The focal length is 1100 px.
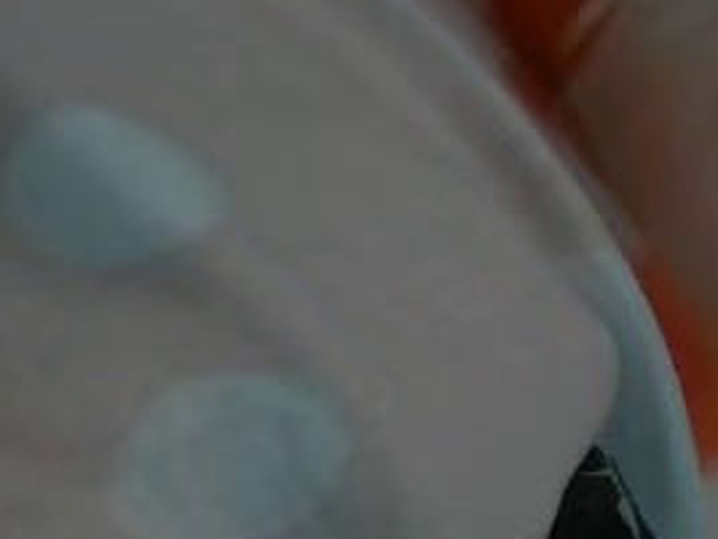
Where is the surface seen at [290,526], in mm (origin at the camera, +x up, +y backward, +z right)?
(-15, -64, -4)

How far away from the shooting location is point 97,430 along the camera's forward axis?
66 mm

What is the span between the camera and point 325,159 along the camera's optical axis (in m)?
0.09

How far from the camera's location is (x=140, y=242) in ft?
0.24

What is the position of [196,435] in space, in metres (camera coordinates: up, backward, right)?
(-0.010, -0.066, -0.010)

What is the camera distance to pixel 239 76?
3.45 inches

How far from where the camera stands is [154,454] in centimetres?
6.6

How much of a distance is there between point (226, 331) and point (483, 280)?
2.3 cm

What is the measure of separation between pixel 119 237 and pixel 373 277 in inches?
0.69

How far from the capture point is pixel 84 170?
2.89 inches

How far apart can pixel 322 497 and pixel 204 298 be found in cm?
1.5

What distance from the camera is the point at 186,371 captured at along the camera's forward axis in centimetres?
6.8

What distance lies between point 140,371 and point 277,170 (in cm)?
2.0

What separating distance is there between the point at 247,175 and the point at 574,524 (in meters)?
0.03

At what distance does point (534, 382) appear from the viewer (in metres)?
0.08

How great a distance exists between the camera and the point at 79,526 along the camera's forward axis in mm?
64

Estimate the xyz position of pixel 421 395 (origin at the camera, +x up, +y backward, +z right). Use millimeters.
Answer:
(-8, -72, 4)
